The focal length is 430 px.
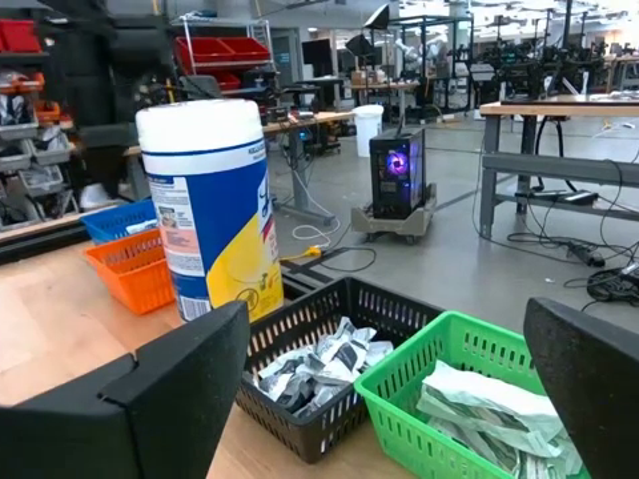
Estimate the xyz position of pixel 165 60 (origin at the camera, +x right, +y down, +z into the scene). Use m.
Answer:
(-0.191, -0.223, 0.548)

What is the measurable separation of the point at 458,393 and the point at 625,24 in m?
3.67

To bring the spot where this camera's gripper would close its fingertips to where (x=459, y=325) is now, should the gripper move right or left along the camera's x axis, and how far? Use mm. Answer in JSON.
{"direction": "right", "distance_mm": 89}

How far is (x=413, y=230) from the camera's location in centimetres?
255.4

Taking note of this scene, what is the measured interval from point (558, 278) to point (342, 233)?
1336 mm

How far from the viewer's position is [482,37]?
4207 millimetres

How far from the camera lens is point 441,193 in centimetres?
332.3

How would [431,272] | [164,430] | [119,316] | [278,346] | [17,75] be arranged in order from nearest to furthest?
[164,430] → [278,346] → [119,316] → [17,75] → [431,272]

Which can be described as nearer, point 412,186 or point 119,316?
point 119,316

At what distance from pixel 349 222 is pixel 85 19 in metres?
2.56

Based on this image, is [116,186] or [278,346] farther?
[116,186]

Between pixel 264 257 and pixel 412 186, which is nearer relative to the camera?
pixel 264 257

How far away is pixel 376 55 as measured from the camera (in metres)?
4.50

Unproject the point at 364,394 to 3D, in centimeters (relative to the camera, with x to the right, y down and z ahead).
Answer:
(2.7, 9.1, 25.0)

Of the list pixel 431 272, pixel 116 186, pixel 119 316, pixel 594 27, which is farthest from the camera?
pixel 594 27

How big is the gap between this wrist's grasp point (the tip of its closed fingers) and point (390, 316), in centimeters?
26.6

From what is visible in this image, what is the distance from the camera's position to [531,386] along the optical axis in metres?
0.28

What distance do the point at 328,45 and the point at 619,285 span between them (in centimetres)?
352.2

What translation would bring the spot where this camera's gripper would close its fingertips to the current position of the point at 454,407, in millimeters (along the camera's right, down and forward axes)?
(66, 84, 148)

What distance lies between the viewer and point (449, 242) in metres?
2.65

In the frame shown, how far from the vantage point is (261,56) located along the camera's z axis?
4354 millimetres

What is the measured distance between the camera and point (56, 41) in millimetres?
518

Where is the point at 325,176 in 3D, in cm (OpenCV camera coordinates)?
(6.3, -57.8, 395.7)

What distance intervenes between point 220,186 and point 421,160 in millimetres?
2329

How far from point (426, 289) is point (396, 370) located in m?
1.93

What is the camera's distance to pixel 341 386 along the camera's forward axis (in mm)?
320

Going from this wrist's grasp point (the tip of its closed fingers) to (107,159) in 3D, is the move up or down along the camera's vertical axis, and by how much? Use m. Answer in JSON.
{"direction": "up", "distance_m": 0.119}
